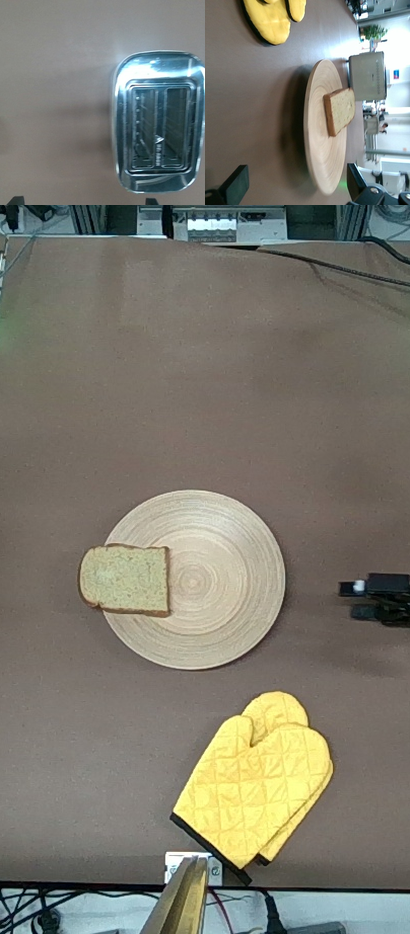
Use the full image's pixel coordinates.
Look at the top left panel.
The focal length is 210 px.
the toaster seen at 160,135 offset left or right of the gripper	115 millimetres to the right.
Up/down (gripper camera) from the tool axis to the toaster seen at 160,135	Up.
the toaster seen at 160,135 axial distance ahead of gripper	191 millimetres.
